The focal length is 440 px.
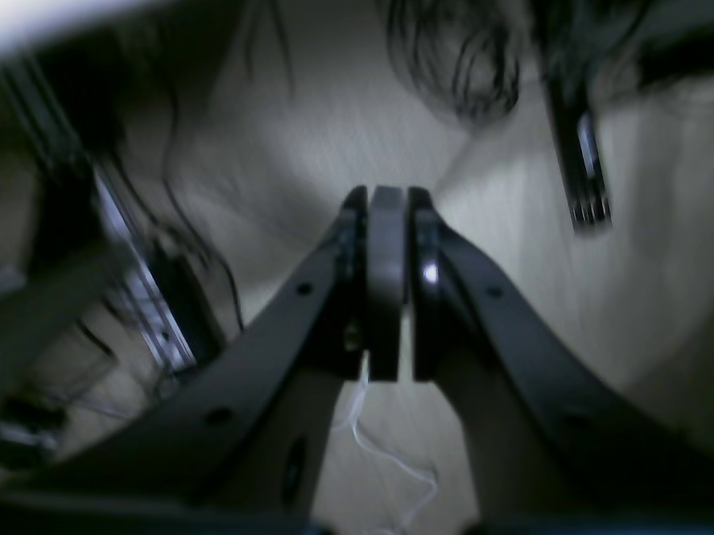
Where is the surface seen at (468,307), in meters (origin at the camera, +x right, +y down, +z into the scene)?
(0.020, 0.007, 0.077)

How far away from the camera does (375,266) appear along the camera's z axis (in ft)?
0.297

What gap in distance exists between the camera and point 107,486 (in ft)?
0.161

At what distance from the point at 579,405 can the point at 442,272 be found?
0.039 metres

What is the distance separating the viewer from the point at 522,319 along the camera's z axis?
0.073 m

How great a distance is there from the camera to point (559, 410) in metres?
0.055

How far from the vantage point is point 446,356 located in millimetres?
90

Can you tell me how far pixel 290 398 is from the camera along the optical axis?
0.066 meters

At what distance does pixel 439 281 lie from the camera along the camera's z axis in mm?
89

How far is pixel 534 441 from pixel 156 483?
44mm

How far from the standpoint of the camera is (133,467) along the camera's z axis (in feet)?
0.169

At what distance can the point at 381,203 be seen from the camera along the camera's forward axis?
0.099 metres

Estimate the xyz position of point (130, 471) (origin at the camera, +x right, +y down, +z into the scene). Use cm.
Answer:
(-2.5, 2.2, 5.1)

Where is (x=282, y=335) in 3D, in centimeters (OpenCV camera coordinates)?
(-1.2, 1.1, 7.4)
